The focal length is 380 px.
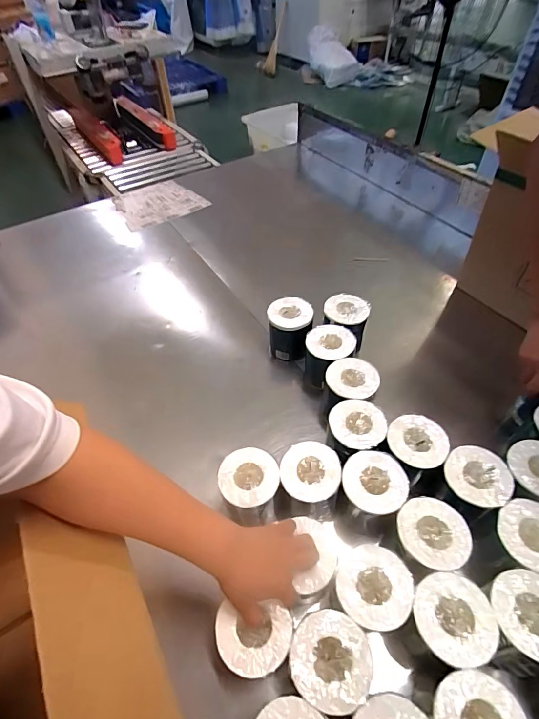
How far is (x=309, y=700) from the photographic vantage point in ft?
1.34

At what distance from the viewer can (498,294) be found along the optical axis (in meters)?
0.89

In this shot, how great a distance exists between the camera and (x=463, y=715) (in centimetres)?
39.6

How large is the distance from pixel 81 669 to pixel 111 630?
31 mm

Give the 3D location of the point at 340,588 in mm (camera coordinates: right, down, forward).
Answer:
(89, 286, 471)

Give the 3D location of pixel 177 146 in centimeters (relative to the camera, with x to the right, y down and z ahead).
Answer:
(-50.3, -116.9, 207.0)

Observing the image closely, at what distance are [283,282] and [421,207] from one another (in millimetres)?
554

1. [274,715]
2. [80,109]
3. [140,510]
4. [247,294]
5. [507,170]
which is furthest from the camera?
[80,109]

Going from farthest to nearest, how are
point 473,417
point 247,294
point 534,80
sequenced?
point 534,80 > point 247,294 > point 473,417

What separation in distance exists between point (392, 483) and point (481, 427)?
38.7 cm

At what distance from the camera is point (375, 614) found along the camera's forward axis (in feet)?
1.48

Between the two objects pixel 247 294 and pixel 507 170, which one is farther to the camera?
pixel 247 294

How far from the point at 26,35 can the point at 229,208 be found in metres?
1.23

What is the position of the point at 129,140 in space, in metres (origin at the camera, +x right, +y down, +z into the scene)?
(-0.755, -1.178, 2.025)

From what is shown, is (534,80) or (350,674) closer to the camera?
(350,674)

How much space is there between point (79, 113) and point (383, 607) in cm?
259.7

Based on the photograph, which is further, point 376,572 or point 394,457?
point 394,457

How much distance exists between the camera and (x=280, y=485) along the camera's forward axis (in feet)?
1.84

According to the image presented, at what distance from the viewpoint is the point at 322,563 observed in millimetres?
486

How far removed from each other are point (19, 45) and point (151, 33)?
580mm

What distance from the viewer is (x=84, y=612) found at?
0.31 meters

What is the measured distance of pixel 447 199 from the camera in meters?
1.14

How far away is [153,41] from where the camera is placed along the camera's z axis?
1.76 m
